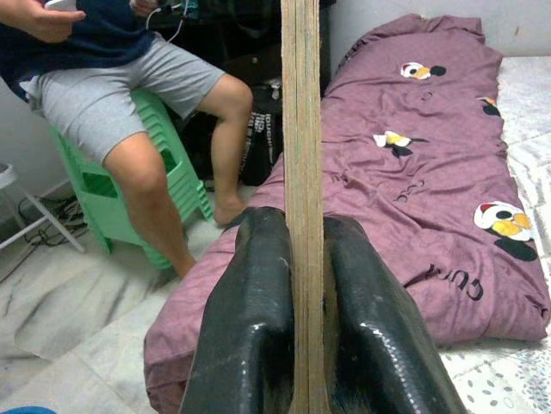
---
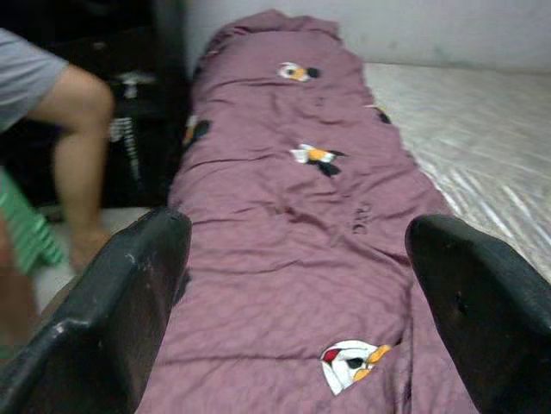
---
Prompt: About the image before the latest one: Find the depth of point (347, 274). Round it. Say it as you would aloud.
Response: Three inches.

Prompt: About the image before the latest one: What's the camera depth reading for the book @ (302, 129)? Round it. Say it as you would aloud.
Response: Three inches.

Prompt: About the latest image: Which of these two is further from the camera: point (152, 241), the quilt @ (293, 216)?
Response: The quilt @ (293, 216).

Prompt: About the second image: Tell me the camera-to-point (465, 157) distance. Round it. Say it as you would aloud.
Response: Thirty-three inches.

